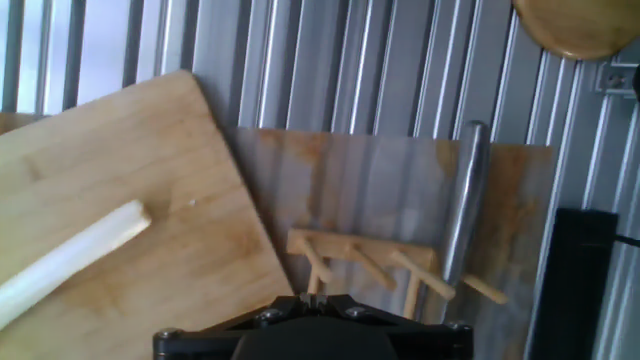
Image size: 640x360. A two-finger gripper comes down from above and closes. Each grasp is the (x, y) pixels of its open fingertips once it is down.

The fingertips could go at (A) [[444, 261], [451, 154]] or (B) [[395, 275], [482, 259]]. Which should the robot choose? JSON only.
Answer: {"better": "B", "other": "too_narrow"}

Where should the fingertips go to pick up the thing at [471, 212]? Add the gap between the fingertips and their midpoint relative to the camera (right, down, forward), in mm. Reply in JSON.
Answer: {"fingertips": [[397, 267], [480, 257]], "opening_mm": 69, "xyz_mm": [90, 67, 347]}

